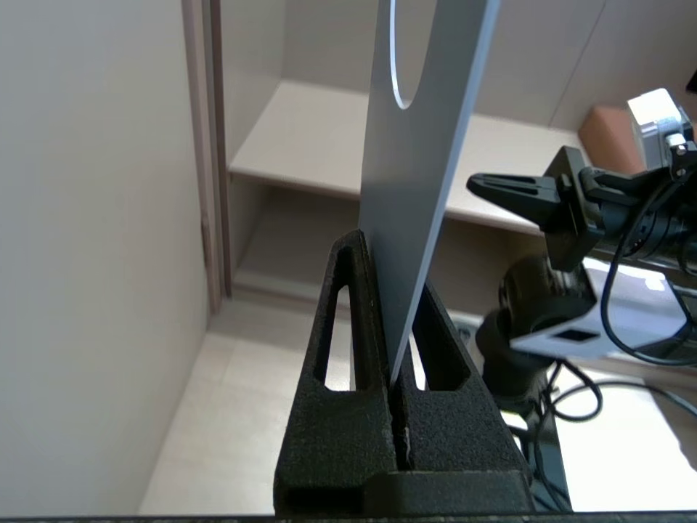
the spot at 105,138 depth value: 547 millimetres.
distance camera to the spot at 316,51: 1264 millimetres.
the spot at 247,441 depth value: 988 millimetres.
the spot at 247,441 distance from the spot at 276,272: 455 millimetres.
